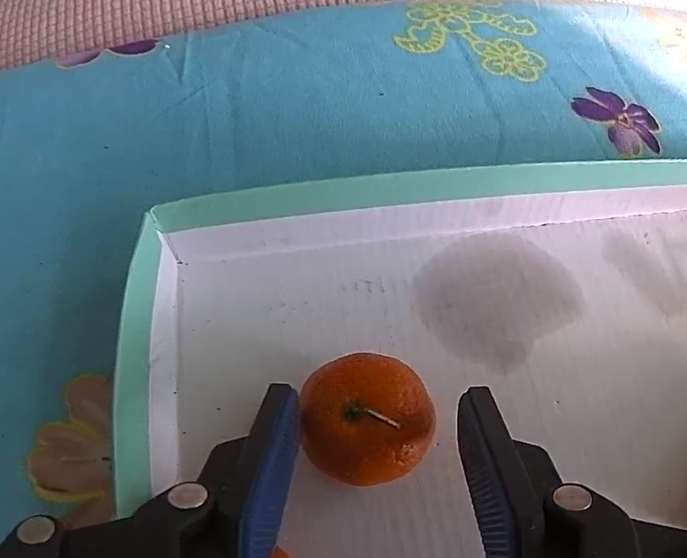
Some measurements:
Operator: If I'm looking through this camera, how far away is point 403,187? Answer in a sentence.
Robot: In this image, the depth of point 403,187 is roughly 16.5 centimeters.
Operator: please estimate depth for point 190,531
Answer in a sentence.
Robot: Point 190,531 has a depth from the camera of 7.2 centimeters.
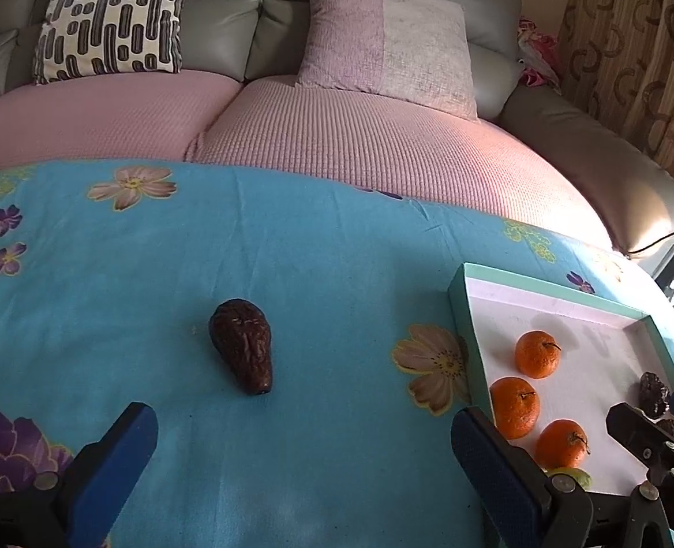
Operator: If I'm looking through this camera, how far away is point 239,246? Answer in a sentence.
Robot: In this image, the depth of point 239,246 is roughly 26.4 centimeters.
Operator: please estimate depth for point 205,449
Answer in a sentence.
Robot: Point 205,449 has a depth from the camera of 15.2 centimeters.
